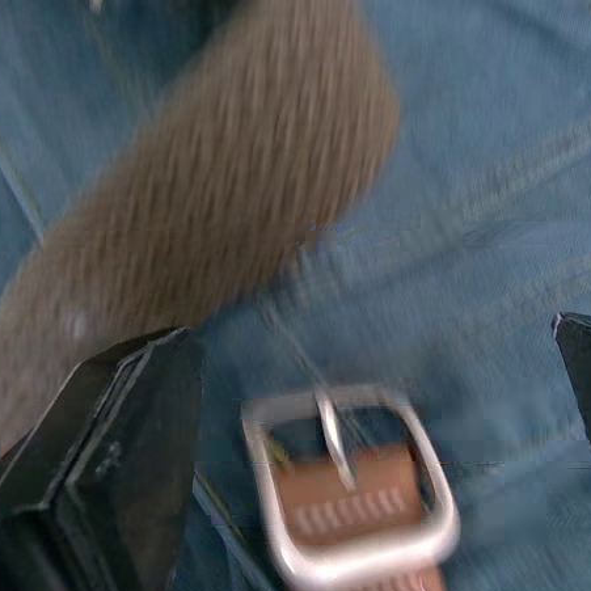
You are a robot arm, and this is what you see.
What does the silver buckle at 361,562 measure across?
A: 4.4 cm
B: 2.5 cm
C: 7.8 cm
D: 13.9 cm
=> A
How far is the denim shorts at 570,169 from the silver buckle at 361,562?
A: 8.9 cm
B: 27.5 cm
C: 48.5 cm
D: 15.7 cm
=> D
What's the range from the camera to the denim shorts at 570,169?
A: 19.0 cm
B: 12.3 cm
C: 7.9 cm
=> A
